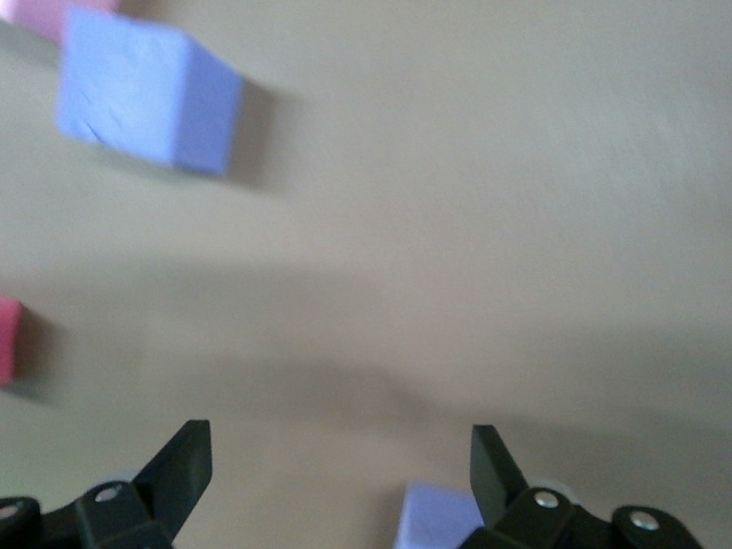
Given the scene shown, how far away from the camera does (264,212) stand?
0.876 feet

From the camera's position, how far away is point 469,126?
0.243 meters

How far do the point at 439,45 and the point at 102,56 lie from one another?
0.553ft

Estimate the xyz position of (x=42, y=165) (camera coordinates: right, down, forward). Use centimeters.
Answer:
(-21.2, -7.4, 28.5)

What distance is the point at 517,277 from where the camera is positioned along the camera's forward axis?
0.821ft

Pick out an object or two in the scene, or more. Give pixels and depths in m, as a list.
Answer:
- purple foam cube (437, 517): 0.246 m

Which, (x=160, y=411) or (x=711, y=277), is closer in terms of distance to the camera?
(x=711, y=277)

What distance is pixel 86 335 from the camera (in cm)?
29.8

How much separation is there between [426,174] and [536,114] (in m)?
0.066

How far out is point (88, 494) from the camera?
0.105 meters

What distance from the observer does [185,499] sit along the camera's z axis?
0.429ft

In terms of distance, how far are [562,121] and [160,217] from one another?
0.243 metres

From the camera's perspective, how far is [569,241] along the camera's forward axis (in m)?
0.244

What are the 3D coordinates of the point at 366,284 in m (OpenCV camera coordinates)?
(-0.002, 0.003, 0.263)

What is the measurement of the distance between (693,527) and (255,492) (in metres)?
0.267

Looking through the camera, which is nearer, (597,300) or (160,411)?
(597,300)

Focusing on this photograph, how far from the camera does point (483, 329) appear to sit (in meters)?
0.257

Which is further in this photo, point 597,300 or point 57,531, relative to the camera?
point 597,300
